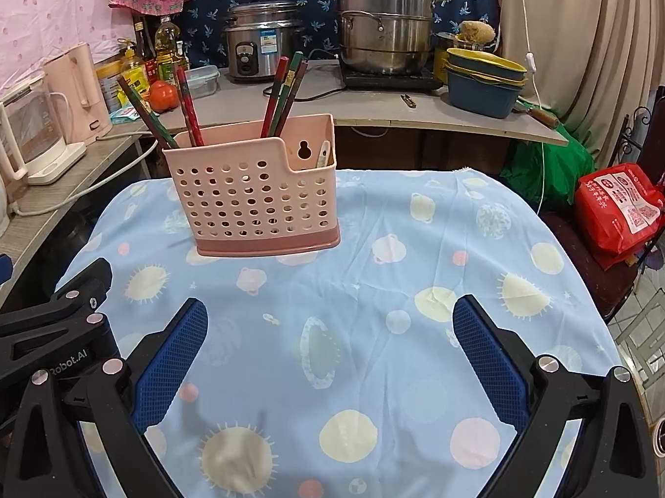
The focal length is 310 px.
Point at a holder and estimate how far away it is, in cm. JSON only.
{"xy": [253, 195], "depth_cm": 31.7}
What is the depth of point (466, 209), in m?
0.379
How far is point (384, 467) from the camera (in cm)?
17.5
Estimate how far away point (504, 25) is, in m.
0.785
